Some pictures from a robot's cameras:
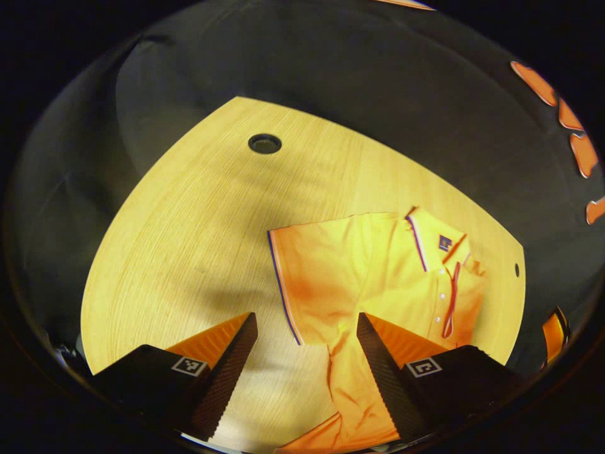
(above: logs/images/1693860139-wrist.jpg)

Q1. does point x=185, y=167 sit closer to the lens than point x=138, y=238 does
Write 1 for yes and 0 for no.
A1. 0

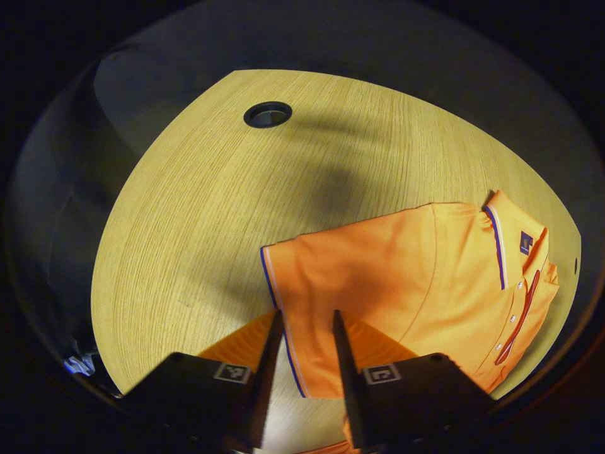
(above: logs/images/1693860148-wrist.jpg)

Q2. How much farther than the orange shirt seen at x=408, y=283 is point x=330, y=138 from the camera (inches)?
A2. 1.6

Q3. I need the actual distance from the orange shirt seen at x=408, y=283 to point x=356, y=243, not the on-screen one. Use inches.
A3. 2.4

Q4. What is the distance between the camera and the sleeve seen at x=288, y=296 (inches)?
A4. 5.9

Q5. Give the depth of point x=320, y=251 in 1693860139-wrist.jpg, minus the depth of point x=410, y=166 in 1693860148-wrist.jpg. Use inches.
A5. 3.0

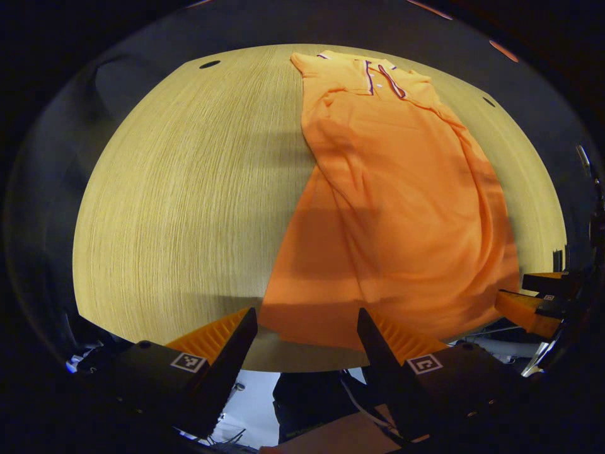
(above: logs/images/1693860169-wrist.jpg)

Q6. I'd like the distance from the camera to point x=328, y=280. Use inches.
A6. 6.9

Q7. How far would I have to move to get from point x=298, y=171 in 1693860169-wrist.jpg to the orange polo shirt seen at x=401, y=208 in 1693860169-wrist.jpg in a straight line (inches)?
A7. 4.6

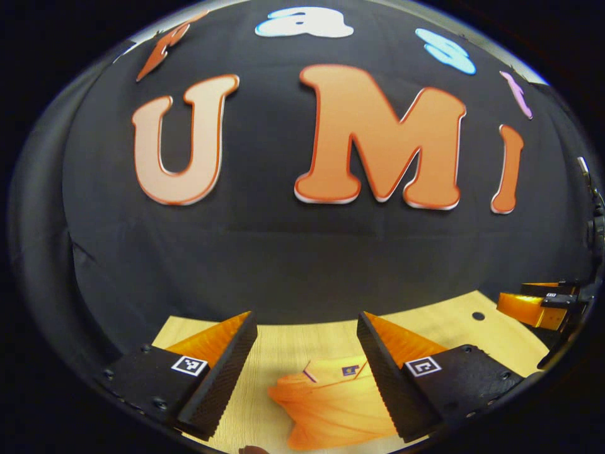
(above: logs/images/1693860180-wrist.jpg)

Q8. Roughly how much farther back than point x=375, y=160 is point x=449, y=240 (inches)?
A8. 3.2

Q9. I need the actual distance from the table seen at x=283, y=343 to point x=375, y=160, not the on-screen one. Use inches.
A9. 21.2

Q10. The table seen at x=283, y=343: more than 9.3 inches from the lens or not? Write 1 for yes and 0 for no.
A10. 1

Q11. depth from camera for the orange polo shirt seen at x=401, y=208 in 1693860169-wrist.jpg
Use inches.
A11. 7.3

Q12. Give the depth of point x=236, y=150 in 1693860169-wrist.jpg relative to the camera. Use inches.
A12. 8.4

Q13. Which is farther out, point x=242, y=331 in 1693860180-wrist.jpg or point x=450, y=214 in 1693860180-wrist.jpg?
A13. point x=450, y=214 in 1693860180-wrist.jpg

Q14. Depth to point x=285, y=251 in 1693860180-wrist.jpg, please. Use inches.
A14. 16.2

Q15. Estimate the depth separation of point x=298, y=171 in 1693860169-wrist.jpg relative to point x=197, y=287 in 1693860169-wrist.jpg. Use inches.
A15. 1.3

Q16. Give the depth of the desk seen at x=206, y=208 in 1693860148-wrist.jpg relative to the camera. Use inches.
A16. 6.7

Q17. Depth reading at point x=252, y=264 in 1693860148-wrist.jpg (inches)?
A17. 6.2

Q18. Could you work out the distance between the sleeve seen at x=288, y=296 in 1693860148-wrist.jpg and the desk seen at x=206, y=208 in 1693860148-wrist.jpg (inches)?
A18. 4.5

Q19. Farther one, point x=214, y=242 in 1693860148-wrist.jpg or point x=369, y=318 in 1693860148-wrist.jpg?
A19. point x=214, y=242 in 1693860148-wrist.jpg

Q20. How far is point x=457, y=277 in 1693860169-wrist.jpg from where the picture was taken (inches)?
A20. 6.5

